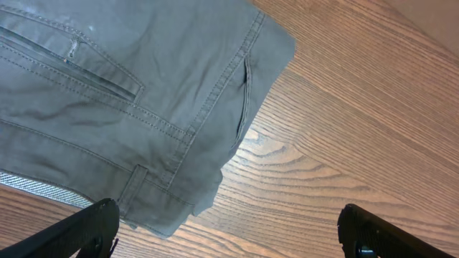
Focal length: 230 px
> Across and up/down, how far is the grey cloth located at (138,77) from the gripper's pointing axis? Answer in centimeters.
left: 8.4 centimeters / up: 2.1 centimeters
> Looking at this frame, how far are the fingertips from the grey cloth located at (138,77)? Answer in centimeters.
16.5 centimeters
